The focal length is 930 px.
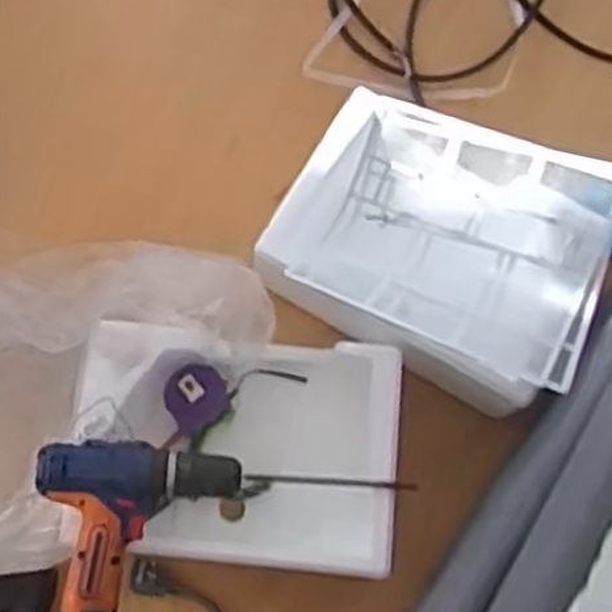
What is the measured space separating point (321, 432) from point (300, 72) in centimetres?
46.5

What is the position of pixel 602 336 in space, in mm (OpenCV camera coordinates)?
(298, 30, 950)

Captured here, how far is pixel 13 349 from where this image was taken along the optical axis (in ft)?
3.45

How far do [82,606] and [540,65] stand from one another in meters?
0.86

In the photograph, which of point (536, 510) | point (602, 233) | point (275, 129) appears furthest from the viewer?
point (275, 129)

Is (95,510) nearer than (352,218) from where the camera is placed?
Yes

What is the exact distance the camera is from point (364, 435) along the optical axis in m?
1.04

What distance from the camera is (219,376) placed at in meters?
1.03

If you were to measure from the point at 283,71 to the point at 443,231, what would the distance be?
321 mm

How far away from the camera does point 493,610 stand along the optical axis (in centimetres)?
77.4

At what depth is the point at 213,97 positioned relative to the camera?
3.851ft

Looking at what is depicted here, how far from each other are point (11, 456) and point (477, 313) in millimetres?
524

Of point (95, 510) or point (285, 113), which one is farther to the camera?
point (285, 113)

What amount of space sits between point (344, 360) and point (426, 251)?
0.15m

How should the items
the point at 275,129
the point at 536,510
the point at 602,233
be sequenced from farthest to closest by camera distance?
the point at 275,129, the point at 602,233, the point at 536,510

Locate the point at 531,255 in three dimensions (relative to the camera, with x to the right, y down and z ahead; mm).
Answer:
(244, -55, 1015)

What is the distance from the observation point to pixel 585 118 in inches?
46.69

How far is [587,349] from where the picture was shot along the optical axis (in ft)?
3.14

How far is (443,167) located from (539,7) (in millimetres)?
337

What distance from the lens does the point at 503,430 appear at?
107.1cm

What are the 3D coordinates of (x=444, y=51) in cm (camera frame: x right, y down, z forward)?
(17.9, -33.0, 119.5)

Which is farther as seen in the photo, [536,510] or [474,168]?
[474,168]

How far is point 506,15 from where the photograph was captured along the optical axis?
4.022ft
